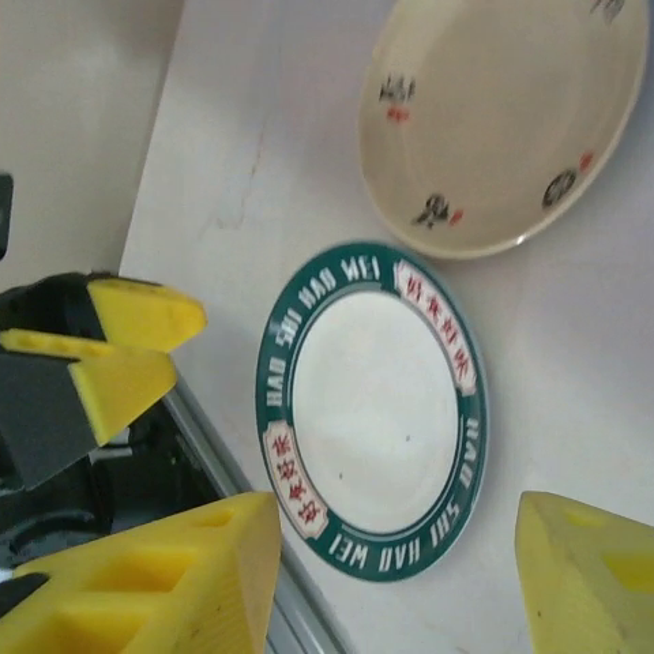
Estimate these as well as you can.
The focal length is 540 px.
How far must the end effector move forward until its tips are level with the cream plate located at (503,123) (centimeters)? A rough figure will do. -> It's 19 cm.
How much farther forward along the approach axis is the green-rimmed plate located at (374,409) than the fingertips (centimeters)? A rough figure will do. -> 17 cm in the pointing direction.
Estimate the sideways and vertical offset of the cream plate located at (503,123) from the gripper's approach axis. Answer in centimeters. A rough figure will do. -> You'd move 5 cm to the right and 5 cm up.
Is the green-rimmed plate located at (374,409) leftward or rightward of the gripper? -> I'm going with left.
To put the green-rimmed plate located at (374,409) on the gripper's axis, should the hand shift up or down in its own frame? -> Go down.
